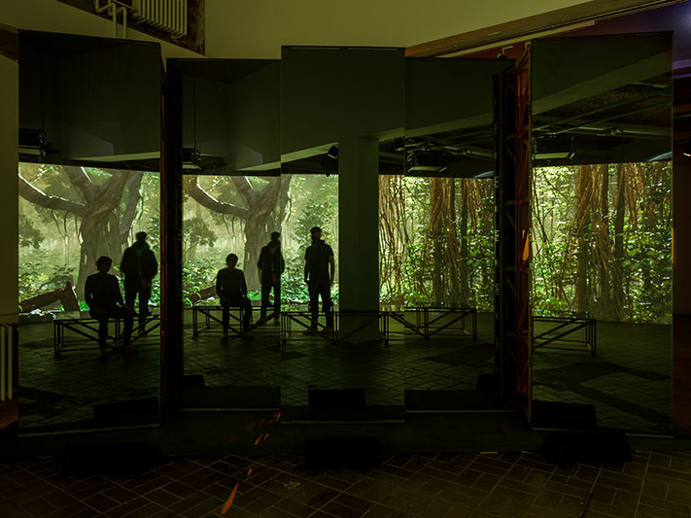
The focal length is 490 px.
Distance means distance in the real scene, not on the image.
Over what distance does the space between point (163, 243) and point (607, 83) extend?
4.07 meters

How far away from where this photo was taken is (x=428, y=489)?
3378mm

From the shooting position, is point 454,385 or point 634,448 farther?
point 454,385

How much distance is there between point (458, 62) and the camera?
4.66 metres

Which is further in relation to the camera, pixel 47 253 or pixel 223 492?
pixel 47 253

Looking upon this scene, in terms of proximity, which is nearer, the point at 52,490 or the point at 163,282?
the point at 52,490

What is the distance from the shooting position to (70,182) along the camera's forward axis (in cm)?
392

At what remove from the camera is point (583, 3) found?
4.59 meters

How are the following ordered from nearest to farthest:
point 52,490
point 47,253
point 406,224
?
1. point 52,490
2. point 47,253
3. point 406,224

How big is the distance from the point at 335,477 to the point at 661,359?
288cm

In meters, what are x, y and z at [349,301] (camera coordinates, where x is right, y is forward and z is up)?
(0.03, 4.37, -0.38)

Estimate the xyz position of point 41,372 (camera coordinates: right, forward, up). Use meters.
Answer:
(-2.47, 3.89, -0.92)

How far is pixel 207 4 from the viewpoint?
18.2 ft

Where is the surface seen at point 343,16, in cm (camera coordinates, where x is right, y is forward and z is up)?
(-2, 528, 262)

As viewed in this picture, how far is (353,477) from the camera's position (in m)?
3.56

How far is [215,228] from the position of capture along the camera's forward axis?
4.48m

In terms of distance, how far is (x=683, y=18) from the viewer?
5.55m

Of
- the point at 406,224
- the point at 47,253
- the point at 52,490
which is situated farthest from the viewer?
the point at 406,224

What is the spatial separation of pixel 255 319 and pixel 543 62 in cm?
335

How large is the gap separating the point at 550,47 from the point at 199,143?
313cm

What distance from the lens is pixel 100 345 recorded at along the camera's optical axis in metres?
4.05

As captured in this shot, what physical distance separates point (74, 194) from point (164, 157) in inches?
33.6

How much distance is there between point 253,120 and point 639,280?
143 inches
